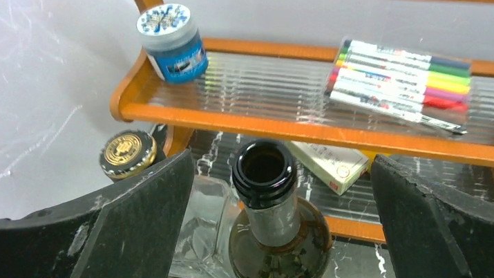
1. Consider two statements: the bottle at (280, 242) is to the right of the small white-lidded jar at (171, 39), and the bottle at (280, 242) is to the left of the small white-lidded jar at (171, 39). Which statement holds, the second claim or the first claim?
the first claim
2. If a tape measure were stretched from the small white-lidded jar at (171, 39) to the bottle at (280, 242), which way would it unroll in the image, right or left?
right
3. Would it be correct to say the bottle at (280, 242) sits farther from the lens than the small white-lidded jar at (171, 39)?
no
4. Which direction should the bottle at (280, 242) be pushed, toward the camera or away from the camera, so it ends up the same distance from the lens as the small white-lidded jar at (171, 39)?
away from the camera
